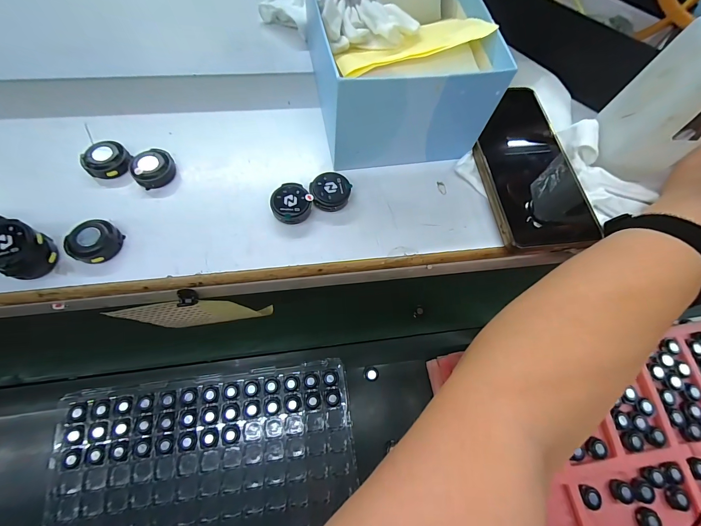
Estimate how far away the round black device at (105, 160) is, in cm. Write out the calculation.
Opposite edges: (79, 159), (131, 159)
Actual size ≈ 4.0 cm
Size in the image = 131 − 79 = 52 px
Focal length ≈ 310 px
Distance from the camera = focal length × actual size / size in the image = 310 × 4.0 / 52 = 23.8 cm
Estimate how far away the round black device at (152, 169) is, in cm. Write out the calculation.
Opposite edges: (129, 169), (176, 169)
Actual size ≈ 3.6 cm
Size in the image = 176 − 129 = 47 px
Distance from the camera = focal length × actual size / size in the image = 310 × 3.6 / 47 = 23.7 cm
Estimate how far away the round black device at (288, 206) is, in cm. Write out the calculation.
Opposite edges: (269, 203), (312, 203)
Actual size ≈ 3.2 cm
Size in the image = 312 − 269 = 43 px
Distance from the camera = focal length × actual size / size in the image = 310 × 3.2 / 43 = 23.1 cm
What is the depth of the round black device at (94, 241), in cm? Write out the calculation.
Opposite edges: (63, 241), (123, 241)
Actual size ≈ 4.1 cm
Size in the image = 123 − 63 = 60 px
Distance from the camera = focal length × actual size / size in the image = 310 × 4.1 / 60 = 21.2 cm
